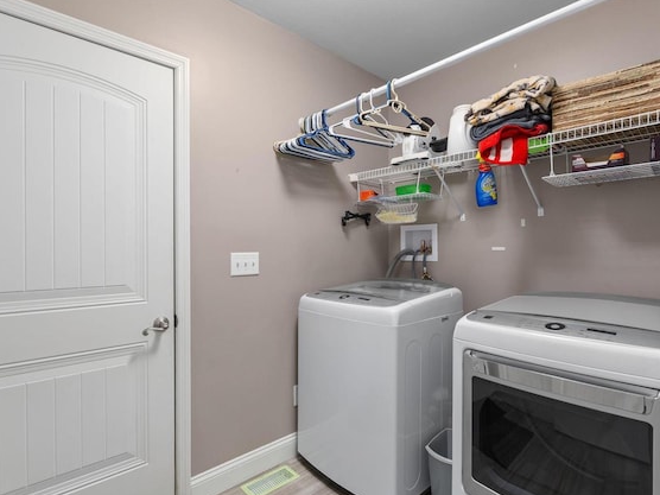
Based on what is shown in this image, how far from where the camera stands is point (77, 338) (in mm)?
1365

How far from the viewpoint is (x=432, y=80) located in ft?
7.80

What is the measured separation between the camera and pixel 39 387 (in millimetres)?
1295

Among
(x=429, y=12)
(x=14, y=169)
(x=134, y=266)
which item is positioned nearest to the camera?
(x=14, y=169)

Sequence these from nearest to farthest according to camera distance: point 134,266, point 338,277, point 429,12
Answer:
point 134,266, point 429,12, point 338,277

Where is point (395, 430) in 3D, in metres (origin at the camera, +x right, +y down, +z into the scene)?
(0.28, 0.78, 1.53)

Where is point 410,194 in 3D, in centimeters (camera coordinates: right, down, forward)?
(45, -30, 205)

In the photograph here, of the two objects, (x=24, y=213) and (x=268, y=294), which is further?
(x=268, y=294)

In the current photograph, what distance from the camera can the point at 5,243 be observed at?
1.22 meters

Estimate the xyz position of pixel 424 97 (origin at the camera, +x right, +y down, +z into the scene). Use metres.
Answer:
(0.63, -1.01, 2.43)

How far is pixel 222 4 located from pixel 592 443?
2315 millimetres

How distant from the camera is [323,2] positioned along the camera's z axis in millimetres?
1813

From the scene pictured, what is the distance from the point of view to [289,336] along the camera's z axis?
2.06 m

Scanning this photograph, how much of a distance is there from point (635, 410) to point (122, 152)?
193 cm

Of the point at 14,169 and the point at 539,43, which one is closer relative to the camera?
the point at 14,169

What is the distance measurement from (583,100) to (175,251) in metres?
1.81

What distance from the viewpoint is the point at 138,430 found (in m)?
1.53

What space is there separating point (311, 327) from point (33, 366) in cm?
116

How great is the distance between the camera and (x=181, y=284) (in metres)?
1.62

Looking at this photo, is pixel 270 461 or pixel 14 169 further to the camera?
pixel 270 461

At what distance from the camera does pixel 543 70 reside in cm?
192

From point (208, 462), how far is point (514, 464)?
4.45 ft

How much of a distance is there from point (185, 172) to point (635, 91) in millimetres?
1802
